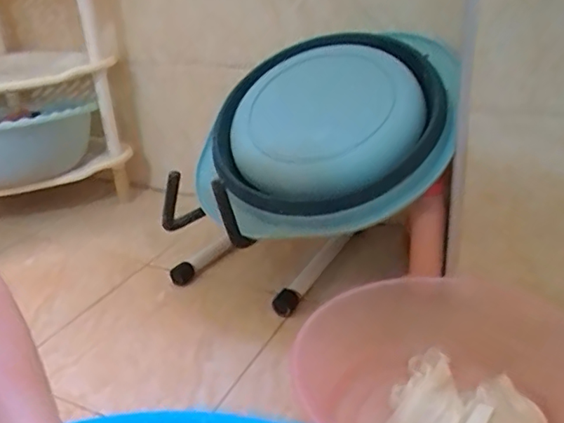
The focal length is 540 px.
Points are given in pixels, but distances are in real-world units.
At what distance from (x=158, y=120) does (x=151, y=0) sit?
9.49 inches

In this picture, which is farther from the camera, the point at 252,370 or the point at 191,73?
the point at 191,73

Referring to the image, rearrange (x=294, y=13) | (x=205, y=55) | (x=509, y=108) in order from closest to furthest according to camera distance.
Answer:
(x=509, y=108), (x=294, y=13), (x=205, y=55)

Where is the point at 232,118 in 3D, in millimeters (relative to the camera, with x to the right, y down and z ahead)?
(-74, -139, 806)

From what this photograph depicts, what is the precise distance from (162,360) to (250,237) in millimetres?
204

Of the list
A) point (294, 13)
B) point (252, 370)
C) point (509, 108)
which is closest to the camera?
point (509, 108)

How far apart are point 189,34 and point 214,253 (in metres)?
0.420

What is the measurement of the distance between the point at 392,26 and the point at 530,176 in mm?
364

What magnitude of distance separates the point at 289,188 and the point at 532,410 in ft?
1.294

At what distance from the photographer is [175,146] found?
1.156 meters

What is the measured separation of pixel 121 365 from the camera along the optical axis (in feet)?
2.410

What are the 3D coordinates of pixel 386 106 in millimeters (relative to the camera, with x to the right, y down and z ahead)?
(146, -148, 753)

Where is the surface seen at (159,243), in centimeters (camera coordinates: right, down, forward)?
(-23.4, 6.1, 103.0)

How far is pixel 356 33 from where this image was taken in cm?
84.0

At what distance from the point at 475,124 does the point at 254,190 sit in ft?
0.993

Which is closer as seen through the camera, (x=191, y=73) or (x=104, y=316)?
(x=104, y=316)

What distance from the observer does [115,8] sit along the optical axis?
3.523 ft

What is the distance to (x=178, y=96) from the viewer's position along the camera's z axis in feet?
3.613

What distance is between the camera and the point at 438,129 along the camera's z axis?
0.663 metres

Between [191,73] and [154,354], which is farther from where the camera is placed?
[191,73]

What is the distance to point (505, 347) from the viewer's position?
67.4 centimetres

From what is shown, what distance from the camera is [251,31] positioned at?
3.123 ft

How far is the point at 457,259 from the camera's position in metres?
0.731
